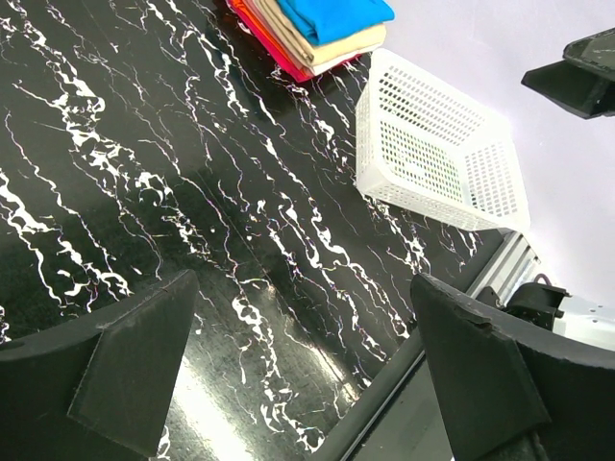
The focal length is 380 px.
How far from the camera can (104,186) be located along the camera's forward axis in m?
0.426

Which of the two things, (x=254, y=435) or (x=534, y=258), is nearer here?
(x=254, y=435)

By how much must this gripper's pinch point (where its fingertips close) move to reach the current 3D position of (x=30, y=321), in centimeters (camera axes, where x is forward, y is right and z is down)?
(20.1, -26.1, 6.3)

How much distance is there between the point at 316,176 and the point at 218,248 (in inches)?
8.12

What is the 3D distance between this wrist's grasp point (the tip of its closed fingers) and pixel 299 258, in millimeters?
374

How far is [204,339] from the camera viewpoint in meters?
0.422

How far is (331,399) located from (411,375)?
0.477 ft

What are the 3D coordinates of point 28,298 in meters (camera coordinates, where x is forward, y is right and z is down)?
(0.355, -0.269, 0.062)

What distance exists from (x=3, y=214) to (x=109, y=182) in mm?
104

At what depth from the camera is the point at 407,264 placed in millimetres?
624

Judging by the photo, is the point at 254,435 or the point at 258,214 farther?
the point at 258,214

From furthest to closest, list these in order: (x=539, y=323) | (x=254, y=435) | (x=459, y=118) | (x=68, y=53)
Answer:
(x=459, y=118) > (x=539, y=323) > (x=68, y=53) > (x=254, y=435)

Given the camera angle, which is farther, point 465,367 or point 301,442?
point 301,442

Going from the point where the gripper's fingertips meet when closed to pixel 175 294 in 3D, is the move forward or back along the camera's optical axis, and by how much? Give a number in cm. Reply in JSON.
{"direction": "back", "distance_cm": 2.3}

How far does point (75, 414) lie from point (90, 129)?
454 mm

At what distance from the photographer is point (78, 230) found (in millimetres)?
397

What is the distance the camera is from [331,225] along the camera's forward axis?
571mm

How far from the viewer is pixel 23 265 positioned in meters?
0.362

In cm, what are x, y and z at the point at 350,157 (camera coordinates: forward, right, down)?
(64.7, 7.1, -13.1)

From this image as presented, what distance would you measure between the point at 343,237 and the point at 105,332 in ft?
1.640

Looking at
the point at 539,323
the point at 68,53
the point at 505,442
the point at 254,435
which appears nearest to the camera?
the point at 505,442

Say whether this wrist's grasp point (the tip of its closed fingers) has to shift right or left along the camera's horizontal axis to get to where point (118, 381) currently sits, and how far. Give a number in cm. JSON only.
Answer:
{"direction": "left", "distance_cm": 4.5}

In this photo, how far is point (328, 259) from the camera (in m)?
0.547

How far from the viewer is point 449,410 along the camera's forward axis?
0.115m

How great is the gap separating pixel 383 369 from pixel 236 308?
0.231m

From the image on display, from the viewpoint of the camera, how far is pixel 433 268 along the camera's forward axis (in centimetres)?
65.4

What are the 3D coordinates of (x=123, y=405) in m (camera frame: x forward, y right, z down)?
(0.093, -0.047, 0.043)
